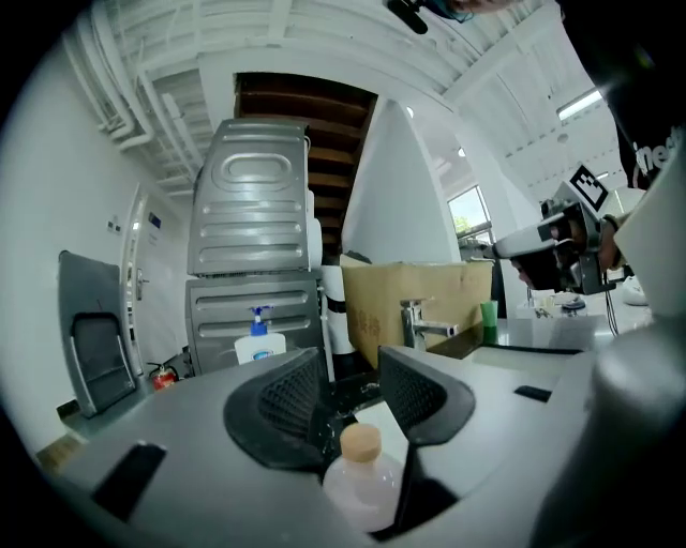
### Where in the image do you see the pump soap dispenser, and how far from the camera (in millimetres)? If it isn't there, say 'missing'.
[256, 344], 256 mm

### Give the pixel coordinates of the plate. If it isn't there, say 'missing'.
missing

